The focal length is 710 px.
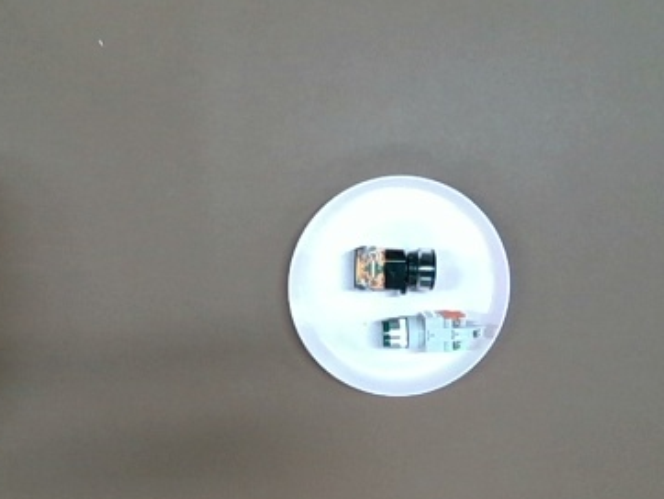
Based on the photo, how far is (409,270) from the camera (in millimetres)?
584

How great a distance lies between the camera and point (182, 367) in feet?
2.009

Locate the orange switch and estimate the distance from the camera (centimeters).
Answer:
(393, 270), 58.3 centimeters

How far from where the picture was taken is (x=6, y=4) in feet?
1.958

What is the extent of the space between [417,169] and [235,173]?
0.502 ft

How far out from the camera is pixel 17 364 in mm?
608

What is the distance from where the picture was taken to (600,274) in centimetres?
61.9

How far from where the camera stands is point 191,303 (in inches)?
24.04

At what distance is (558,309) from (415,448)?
0.174 meters

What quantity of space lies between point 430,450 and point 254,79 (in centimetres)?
35.4

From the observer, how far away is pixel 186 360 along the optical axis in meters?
0.612

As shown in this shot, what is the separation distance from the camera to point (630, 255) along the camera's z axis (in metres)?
0.618

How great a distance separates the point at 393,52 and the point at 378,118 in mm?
54

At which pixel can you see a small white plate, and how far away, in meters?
(329, 320), 0.610 meters

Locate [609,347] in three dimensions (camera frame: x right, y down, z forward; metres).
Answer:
(0.242, 0.086, 0.621)

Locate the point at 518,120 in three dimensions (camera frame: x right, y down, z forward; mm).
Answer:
(154, -106, 612)
